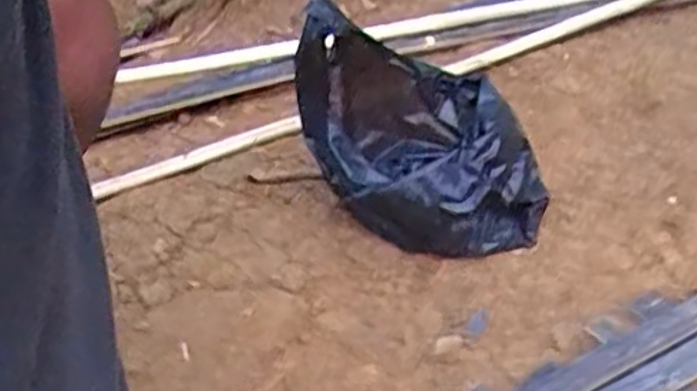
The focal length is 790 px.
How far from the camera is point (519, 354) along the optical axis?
59.5cm

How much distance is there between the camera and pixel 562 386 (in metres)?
0.54

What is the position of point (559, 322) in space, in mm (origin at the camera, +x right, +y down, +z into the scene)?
(168, 101, 618)

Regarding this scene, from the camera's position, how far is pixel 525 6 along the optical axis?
42.38 inches

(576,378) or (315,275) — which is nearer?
(576,378)

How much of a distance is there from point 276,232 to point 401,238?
11.7cm

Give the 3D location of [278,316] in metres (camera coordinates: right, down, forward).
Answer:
(-0.058, 0.100, 0.653)

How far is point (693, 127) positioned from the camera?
849 millimetres

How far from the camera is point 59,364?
0.19m

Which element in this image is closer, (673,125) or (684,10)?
(673,125)

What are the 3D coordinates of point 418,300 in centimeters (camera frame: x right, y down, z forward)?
(5.9, 8.8, 65.8)

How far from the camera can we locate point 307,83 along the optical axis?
670mm

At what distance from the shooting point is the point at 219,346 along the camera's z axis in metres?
0.62

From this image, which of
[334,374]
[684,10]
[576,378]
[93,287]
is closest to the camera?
[93,287]

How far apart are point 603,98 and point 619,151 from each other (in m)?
0.09

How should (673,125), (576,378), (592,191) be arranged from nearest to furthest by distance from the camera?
(576,378) < (592,191) < (673,125)

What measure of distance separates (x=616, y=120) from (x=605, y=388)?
0.42 meters

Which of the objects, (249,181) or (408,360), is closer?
(408,360)

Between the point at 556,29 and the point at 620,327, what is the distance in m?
0.51

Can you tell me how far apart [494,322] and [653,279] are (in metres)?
0.15

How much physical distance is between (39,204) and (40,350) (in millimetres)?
35

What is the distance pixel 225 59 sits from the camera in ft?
3.36

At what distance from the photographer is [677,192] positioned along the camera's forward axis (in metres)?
0.76
